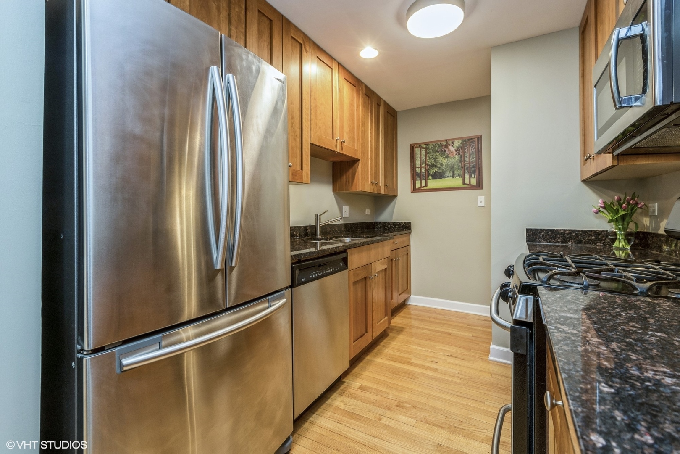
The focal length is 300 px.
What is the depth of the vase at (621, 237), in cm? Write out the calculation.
Opposite edges: (621, 221), (621, 250)
Physical span: about 17.3 cm
Span in pixels = 250 - 221 = 29 px
Distance from the camera = focal length * physical span / span in pixels = 300 * 17.3 / 29 = 179.0 cm
